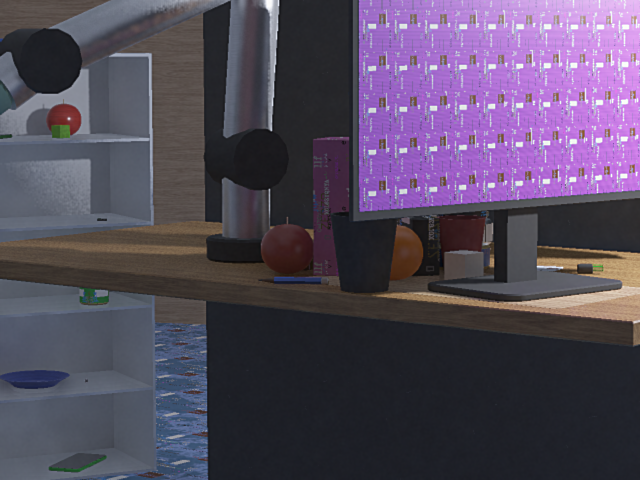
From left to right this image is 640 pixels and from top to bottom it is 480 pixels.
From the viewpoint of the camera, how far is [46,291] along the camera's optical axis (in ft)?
14.663

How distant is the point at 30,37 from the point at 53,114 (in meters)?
1.687

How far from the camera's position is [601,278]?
256.7cm

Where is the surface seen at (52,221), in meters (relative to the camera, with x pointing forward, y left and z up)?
(4.314, 0.596, 0.041)

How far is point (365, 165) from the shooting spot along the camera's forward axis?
2337 millimetres

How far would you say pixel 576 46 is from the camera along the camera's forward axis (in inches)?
100.64

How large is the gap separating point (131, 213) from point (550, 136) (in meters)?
2.005

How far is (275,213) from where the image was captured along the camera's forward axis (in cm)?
346.5

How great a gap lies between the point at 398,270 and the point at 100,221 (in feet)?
5.925

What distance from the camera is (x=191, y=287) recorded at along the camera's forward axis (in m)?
2.673

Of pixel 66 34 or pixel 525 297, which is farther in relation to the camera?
pixel 66 34

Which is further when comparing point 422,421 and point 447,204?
point 422,421

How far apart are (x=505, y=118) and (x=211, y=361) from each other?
1.252m

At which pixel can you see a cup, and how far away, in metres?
(363, 252), 2.493 metres

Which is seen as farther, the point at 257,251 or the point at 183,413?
the point at 183,413

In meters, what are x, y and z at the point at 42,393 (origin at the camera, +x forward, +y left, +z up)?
(4.262, 0.611, -0.338)

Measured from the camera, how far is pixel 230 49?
9.397 feet

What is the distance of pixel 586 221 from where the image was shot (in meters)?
3.065
